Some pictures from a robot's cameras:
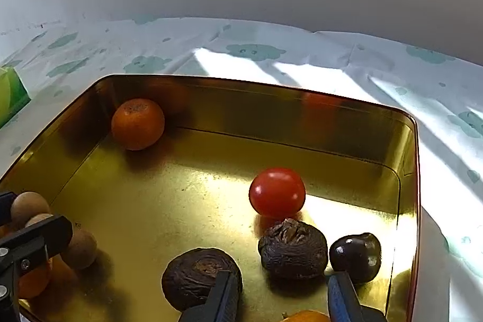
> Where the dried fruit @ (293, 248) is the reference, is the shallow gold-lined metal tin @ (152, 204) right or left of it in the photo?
Left
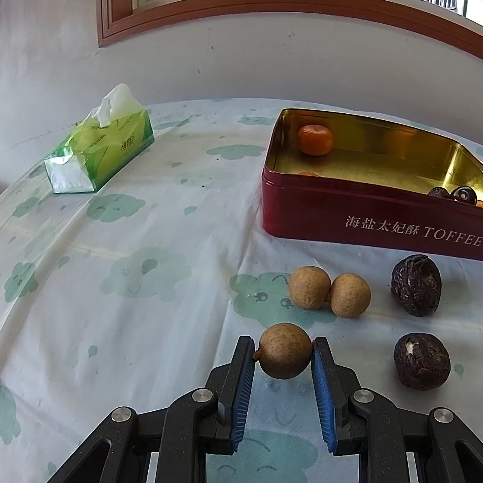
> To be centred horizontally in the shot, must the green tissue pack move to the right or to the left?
Right
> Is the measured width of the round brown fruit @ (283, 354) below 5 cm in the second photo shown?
Yes
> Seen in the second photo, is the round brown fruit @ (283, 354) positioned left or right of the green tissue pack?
Right
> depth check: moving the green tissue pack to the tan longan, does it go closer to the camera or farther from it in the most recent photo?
Closer
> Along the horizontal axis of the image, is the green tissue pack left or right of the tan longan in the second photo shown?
Left
